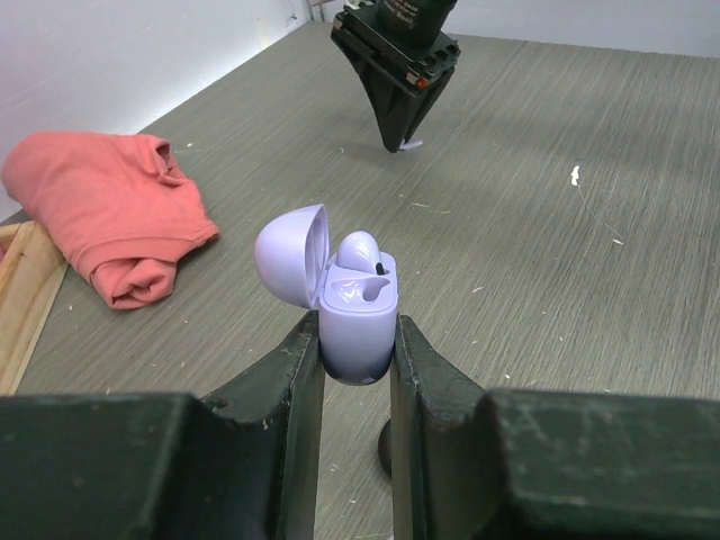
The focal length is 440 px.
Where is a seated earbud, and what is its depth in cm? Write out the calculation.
Location: (358, 252)
Endpoints: (339, 246), (380, 255)
Size in the image = √((380 - 339)² + (255 - 246)²) = 42 px
Real size ≈ 1.2 cm
Distance from the camera = focal length × real size / size in the image = 440 × 1.2 / 42 = 12.6 cm
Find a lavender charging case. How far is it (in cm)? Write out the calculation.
Location: (356, 303)
Endpoints: (287, 214), (390, 357)
Size in the image = √((390 - 287)² + (357 - 214)²) = 176 px
Real size ≈ 4.8 cm
Distance from the camera = focal length × real size / size in the image = 440 × 4.8 / 176 = 12.0 cm
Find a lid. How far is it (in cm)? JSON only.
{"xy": [294, 242], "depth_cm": 11.3}
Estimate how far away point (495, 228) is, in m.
0.385
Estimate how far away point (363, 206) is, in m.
0.433
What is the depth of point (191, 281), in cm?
39.8
